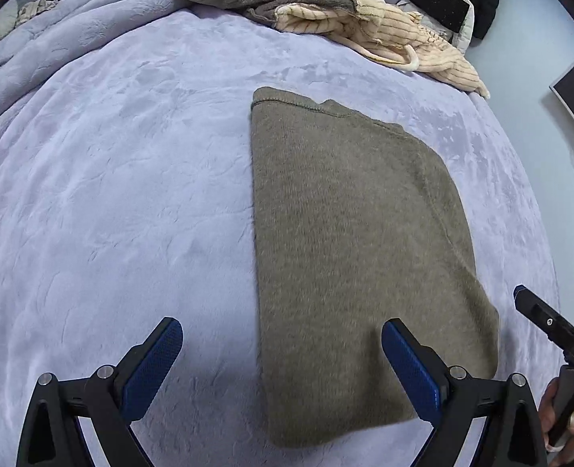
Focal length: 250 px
From this vantage point, how far off is the spot at pixel (201, 118)? (in inches) Leave out the unit.
Answer: 8.4
From this vantage point, how far off is the lilac plush blanket at (119, 176)? (in inches) Leave out the unit.
Answer: 6.9
From this vantage point, how far off is the olive-brown knit garment at (359, 256)? (in inches) Leave out the unit.
Answer: 6.2
From this vantage point, how far off is the spot at pixel (201, 334)? (in inches) Leave out the unit.
Answer: 5.7
From this vantage point, how far off is the spot at pixel (211, 265)? (in inches) Leave out the unit.
Answer: 6.6
